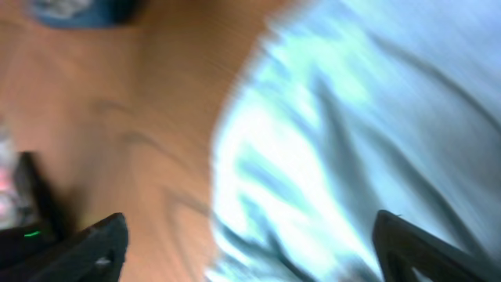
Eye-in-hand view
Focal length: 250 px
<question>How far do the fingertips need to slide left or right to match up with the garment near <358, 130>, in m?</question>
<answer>0.07 right</answer>
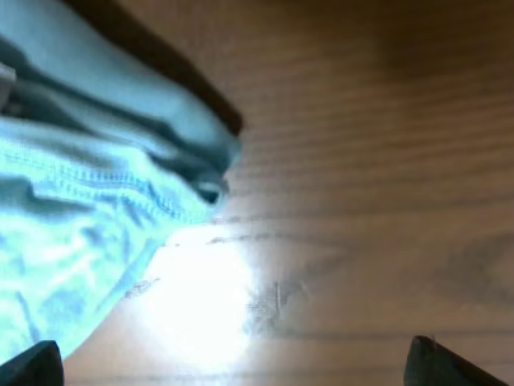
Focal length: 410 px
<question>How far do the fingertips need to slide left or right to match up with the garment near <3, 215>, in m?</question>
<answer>0.09 left</answer>
